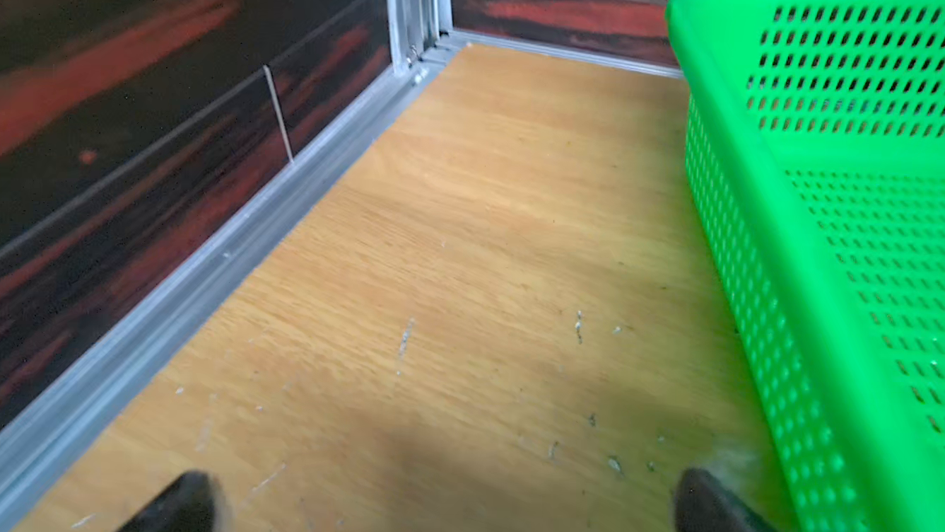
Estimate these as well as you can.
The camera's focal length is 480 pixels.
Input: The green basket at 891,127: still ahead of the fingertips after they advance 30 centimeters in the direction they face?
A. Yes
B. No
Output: B.
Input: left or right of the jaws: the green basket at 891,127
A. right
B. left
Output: A.
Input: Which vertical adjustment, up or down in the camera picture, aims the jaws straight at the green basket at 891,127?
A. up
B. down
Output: A.
